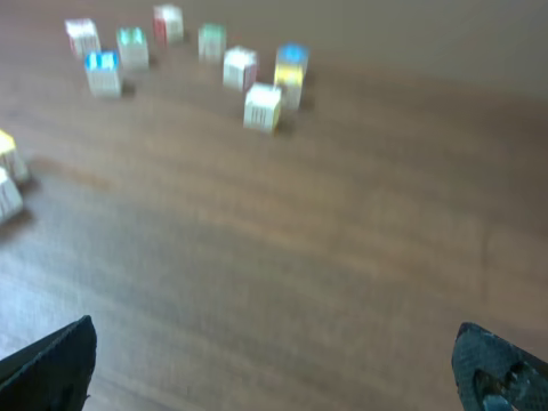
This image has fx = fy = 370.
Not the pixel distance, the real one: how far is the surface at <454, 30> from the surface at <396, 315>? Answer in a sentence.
distance from the surface at <454, 30> to the surface at <396, 315> is roughly 425 millimetres
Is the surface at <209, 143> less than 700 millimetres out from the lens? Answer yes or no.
yes
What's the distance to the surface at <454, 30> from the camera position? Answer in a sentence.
The camera's distance to the surface at <454, 30> comes out to 484 millimetres.
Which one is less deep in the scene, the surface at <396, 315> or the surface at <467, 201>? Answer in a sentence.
Looking at the surface at <396, 315> and the surface at <467, 201>, the camera sits closer to the surface at <396, 315>.
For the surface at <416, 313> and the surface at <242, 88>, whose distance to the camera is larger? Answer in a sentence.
Of the surface at <416, 313> and the surface at <242, 88>, the more distant from the viewpoint is the surface at <242, 88>.
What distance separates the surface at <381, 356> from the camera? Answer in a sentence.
The depth of the surface at <381, 356> is 212 millimetres.
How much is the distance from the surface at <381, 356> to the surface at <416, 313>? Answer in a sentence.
The direct distance between the surface at <381, 356> and the surface at <416, 313> works out to 41 millimetres.
